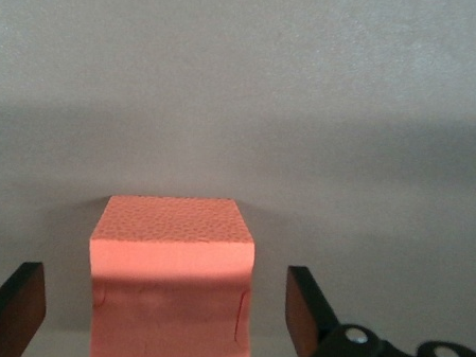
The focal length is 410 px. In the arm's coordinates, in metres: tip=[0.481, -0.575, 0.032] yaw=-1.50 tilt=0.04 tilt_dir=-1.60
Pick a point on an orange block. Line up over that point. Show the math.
Orange block: pixel (173, 259)
Going straight down, the gripper lands at: (166, 288)
Error right in the image ≈ 0.003 m
Error up in the image ≈ 0.021 m
Image right, in the arm's axes = (cos(yaw), sin(yaw)) = (cos(-1.50), sin(-1.50)) = (0.071, -0.997)
Image up, in the arm's axes = (-sin(yaw), cos(yaw)) = (0.997, 0.071)
Move = error right · image right + error up · image up = 0.003 · (0.071, -0.997) + 0.021 · (0.997, 0.071) = (0.021, -0.002) m
Target = tip + move = (0.481, -0.575) + (0.021, -0.002) = (0.502, -0.577) m
Length of the move = √(0.021² + (-0.002)²) = 0.021 m
Lined up to begin with (within 0.02 m)? 0.021 ≥ 0.02, so no
